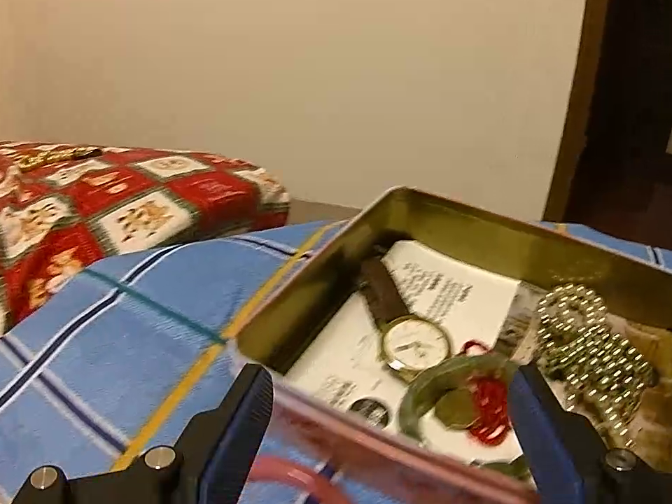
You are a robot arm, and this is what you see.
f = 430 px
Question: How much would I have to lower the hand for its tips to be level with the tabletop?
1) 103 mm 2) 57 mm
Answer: 2) 57 mm

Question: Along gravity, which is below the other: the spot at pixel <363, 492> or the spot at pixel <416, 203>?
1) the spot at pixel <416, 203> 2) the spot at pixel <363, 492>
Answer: 2) the spot at pixel <363, 492>

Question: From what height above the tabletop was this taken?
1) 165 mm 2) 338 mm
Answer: 1) 165 mm

